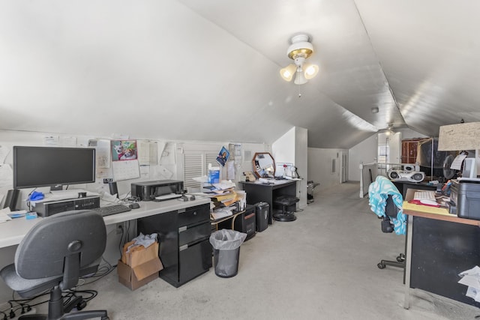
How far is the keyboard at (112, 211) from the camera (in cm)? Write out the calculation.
Opposite edges: (93, 209), (131, 209)
Real span ~ 32.0 cm
Span in the image = 131 - 93 = 38 px
Focal length ~ 220 px
Depth = focal length * real span / span in the image = 220 * 32.0 / 38 = 185.3 cm
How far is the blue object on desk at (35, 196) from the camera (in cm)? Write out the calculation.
Opposite edges: (28, 195), (44, 195)
Real span ~ 13.0 cm
Span in the image = 44 - 28 = 16 px
Depth = focal length * real span / span in the image = 220 * 13.0 / 16 = 178.8 cm
